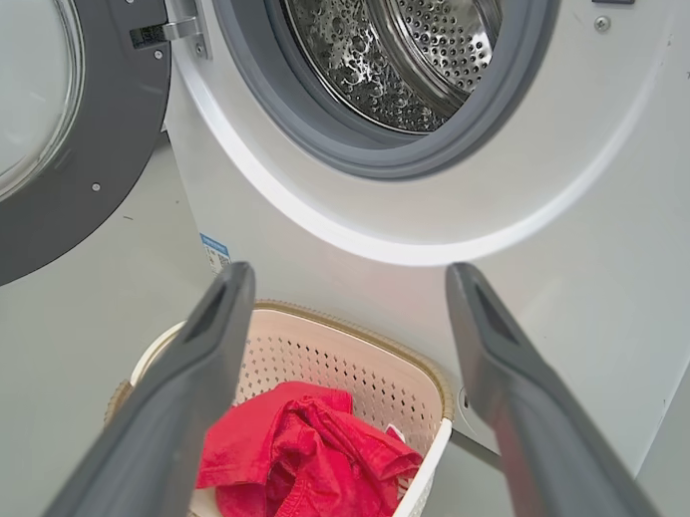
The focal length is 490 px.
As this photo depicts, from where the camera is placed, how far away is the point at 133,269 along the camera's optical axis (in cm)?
89.9

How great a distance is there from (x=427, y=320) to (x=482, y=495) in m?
0.189

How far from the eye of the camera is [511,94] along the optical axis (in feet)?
1.050

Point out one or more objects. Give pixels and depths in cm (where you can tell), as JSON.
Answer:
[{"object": "steel drum", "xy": [390, 5]}, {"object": "door", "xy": [122, 124], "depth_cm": 46.7}]

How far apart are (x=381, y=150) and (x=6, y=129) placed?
319mm

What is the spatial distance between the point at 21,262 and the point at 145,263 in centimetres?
46.7

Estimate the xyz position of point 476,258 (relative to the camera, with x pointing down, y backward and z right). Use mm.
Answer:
(0, -379, 100)

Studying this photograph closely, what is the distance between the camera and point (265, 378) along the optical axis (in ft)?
1.851

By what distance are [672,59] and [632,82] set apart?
2.5 centimetres

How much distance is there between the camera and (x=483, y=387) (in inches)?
3.49

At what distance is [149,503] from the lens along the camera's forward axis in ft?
0.195

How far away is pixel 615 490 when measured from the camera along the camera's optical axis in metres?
0.063

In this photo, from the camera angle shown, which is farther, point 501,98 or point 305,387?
point 305,387

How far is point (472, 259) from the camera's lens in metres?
0.381

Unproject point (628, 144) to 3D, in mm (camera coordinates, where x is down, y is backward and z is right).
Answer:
(-64, -276, 159)

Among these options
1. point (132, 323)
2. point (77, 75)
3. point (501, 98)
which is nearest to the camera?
point (501, 98)

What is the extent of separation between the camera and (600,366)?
13.74 inches

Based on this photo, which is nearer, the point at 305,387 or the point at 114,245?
the point at 305,387
